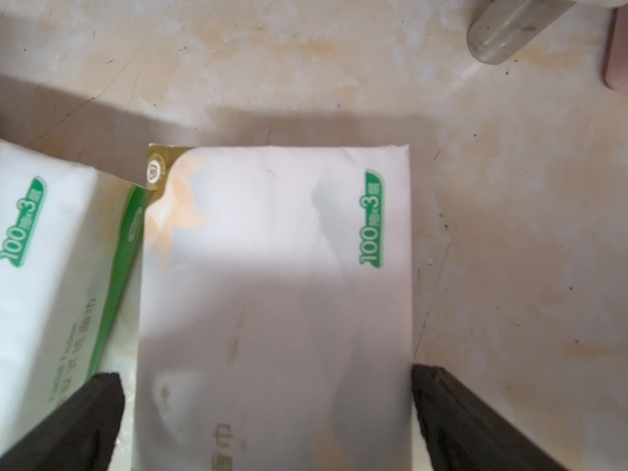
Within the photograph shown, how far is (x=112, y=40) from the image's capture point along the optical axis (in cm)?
14.8

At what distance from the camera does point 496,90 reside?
17.0 cm

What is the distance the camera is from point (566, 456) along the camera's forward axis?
169mm

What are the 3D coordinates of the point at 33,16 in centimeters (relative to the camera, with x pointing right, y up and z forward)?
(-15.0, 11.0, 14.3)

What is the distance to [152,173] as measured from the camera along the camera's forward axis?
3.44 inches

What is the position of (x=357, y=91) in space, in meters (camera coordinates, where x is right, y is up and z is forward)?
(0.021, 0.068, 0.162)

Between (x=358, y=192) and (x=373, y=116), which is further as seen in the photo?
(x=373, y=116)

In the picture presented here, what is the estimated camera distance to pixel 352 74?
0.162 m

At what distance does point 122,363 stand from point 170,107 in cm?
12.4

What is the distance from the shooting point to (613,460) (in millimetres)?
172

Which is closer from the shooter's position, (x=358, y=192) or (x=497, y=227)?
(x=358, y=192)

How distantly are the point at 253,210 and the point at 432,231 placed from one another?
105 mm

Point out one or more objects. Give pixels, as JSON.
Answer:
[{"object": "white tissue pack", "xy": [276, 304]}]

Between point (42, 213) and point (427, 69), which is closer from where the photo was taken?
point (42, 213)

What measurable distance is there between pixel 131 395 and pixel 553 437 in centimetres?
19.9

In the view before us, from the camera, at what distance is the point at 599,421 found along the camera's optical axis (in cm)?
17.1

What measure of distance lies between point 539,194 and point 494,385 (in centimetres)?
8.7

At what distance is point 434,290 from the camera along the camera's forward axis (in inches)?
6.47
